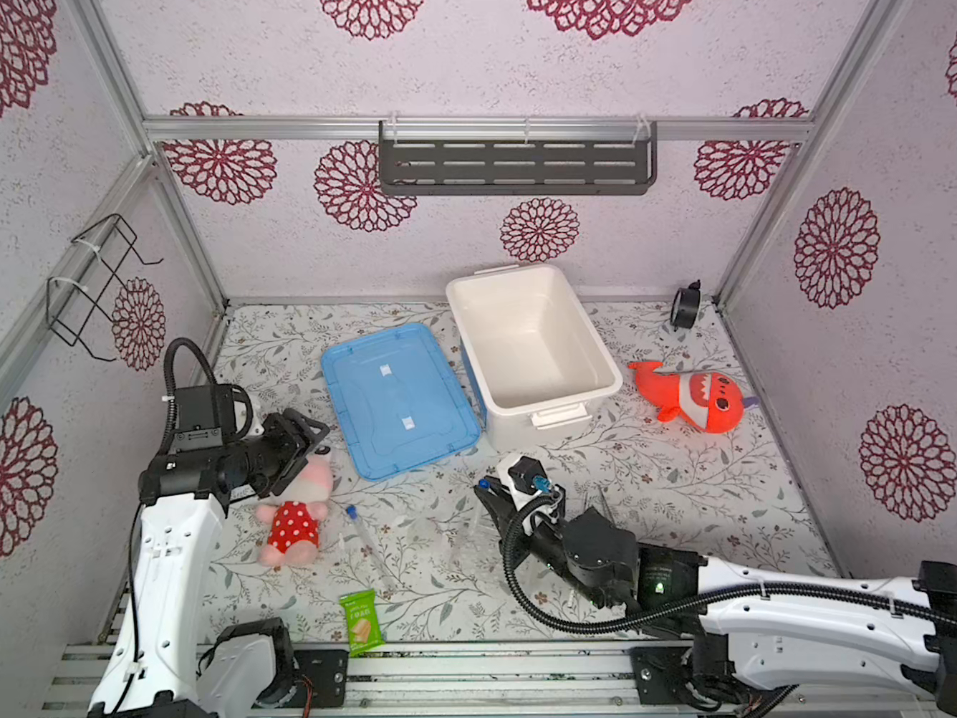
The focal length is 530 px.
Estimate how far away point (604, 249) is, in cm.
118.2
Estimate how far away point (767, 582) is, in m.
0.506
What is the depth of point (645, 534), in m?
0.895
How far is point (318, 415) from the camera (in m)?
1.044
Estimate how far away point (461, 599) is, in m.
0.829
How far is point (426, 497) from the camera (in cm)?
93.2
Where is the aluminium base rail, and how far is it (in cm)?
(579, 681), 76.9 cm
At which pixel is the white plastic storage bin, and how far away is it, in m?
(535, 355), 1.151 m
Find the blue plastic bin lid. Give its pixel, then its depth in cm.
(397, 406), 106.6 cm
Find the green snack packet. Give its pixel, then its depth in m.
(364, 633), 0.785 m
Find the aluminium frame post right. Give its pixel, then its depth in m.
(773, 232), 1.105 m
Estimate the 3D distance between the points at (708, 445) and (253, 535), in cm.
83.1
